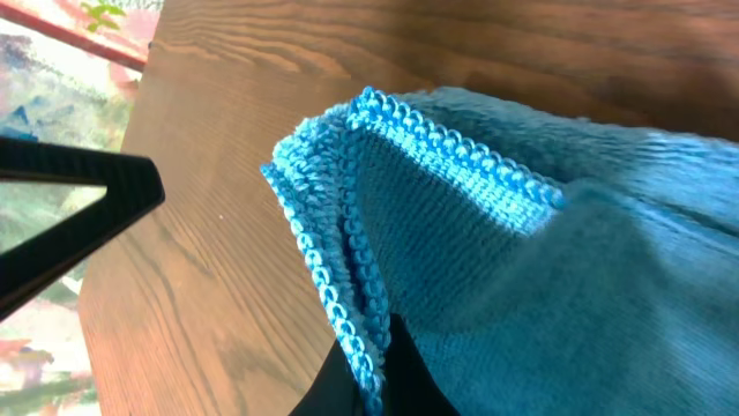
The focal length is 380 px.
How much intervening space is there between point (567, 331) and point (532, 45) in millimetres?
116

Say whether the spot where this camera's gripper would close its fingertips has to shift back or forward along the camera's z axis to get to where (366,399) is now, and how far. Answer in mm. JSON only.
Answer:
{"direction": "back", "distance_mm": 31}

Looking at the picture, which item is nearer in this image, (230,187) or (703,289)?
(703,289)

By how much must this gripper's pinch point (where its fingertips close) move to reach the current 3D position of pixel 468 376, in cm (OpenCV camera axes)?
(3.5, 2.3, 3.2)

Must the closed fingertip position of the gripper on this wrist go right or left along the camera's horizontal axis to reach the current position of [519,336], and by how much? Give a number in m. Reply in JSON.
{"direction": "right", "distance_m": 0.052}

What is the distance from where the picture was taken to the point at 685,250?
105 mm

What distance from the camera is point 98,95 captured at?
756mm

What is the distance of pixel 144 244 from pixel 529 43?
455 millimetres

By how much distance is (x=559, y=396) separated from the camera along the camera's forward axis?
0.117 m

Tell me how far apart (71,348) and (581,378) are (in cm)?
114.9

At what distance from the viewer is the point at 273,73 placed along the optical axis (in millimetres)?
306

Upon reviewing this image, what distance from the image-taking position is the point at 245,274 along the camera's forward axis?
283mm

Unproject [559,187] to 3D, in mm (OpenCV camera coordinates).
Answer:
(63, -6, 121)

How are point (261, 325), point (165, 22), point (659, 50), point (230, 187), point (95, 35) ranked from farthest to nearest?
point (95, 35), point (165, 22), point (230, 187), point (261, 325), point (659, 50)

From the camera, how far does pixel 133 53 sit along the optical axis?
2.518ft

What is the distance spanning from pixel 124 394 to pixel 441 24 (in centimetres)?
48.6

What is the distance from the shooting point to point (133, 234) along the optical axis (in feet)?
1.587

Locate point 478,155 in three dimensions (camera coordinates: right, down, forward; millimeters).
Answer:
(33, -15, 110)

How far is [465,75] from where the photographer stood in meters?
0.179

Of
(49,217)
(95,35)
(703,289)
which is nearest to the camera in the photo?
(703,289)

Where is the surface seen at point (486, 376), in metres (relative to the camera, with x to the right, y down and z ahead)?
(0.041, 0.057, 0.126)

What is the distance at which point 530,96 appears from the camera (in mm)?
156

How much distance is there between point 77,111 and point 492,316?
0.907 m

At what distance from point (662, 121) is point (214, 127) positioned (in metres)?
0.350

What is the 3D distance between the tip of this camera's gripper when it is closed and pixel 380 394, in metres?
0.032

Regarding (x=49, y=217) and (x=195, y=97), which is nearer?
(x=195, y=97)

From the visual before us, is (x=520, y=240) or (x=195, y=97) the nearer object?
(x=520, y=240)
